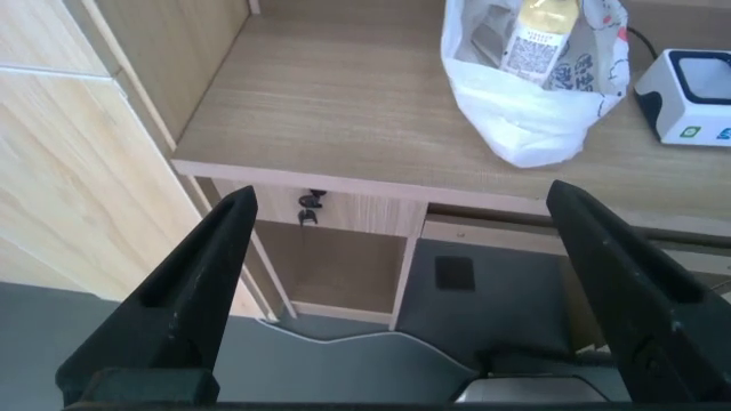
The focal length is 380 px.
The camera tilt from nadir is 34°.
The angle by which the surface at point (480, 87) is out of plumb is 30°.
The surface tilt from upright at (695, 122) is 8°.
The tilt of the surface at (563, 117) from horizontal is 63°.
